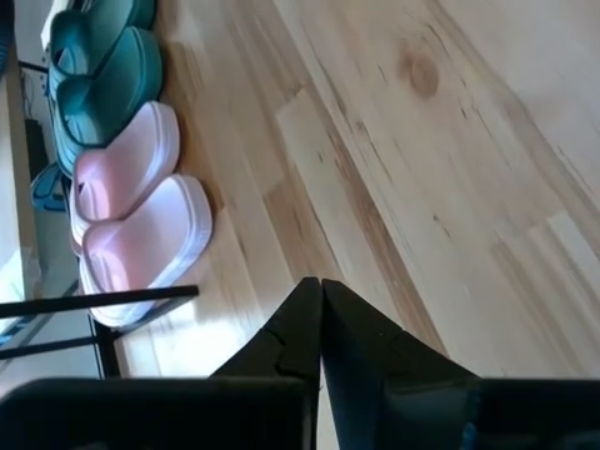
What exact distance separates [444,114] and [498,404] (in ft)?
0.747

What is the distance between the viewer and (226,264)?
36.5cm

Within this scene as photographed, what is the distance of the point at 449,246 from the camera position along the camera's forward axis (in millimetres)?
234

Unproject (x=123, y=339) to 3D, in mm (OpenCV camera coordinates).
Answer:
(-220, 142, 494)

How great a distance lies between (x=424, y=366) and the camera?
0.203 ft

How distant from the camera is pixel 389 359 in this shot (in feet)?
0.209

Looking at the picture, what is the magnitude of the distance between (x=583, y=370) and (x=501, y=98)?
14.1 cm

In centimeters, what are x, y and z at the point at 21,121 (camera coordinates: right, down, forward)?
(-23.7, -8.8, 33.5)

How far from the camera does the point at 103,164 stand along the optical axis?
474mm

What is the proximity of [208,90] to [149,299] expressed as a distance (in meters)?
0.205

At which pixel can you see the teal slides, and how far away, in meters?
(100, 75), 0.494 meters

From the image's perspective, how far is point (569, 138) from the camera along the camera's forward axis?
19.8 cm

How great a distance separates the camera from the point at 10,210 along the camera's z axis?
315 mm

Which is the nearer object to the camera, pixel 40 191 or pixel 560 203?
pixel 560 203

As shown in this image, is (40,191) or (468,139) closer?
(468,139)

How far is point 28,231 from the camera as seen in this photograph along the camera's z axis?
11.90 inches

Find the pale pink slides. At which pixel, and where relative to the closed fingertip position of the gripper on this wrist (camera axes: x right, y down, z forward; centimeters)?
[138, 225], offset (-18.0, -1.9, 31.7)

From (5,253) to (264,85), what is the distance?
254 millimetres

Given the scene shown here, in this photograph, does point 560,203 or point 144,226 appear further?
point 144,226
